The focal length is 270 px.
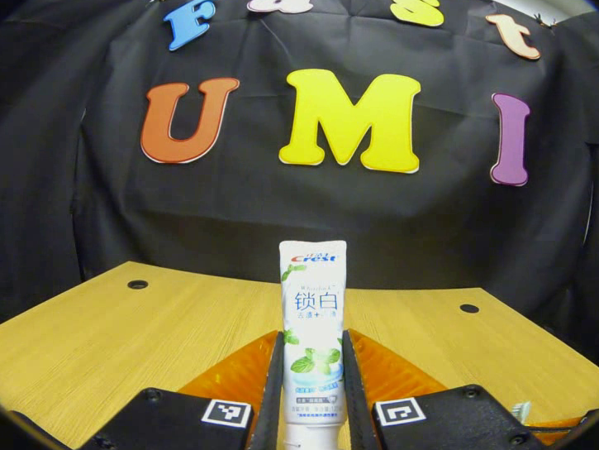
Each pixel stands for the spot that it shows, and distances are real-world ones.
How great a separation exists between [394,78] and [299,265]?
70.1cm

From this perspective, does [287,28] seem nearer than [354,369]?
No

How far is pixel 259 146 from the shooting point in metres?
0.649

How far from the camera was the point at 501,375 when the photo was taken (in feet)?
0.949

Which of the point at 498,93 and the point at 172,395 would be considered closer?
the point at 172,395

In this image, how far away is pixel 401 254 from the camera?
26.12 inches

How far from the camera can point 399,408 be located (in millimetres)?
60

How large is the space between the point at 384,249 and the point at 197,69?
81.7 cm

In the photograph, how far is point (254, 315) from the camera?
52.7 centimetres

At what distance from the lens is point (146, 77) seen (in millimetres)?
624

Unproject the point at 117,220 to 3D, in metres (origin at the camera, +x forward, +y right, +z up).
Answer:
(0.695, -0.576, 0.018)

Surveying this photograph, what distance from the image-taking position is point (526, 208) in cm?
60.3

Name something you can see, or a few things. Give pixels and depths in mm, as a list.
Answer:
- white toothpaste tube (312, 336): 119 mm
- wooden desktop (119, 345): 338 mm

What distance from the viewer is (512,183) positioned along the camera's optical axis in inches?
22.55

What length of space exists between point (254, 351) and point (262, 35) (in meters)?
0.876

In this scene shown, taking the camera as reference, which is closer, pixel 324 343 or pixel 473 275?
pixel 324 343

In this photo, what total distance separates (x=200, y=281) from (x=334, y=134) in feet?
1.837

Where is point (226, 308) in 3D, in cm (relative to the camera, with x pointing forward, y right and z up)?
(54.1, -16.2, -20.9)
